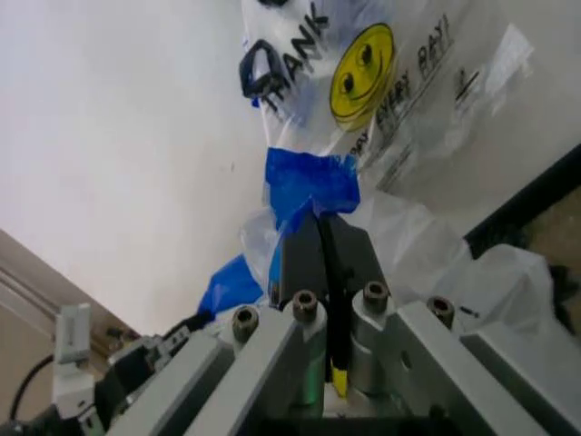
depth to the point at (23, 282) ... 254.3 cm.
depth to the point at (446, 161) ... 43.3 cm.
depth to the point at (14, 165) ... 62.7 cm.
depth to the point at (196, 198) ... 61.0 cm.
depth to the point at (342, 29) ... 39.8 cm.
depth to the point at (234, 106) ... 51.5 cm.
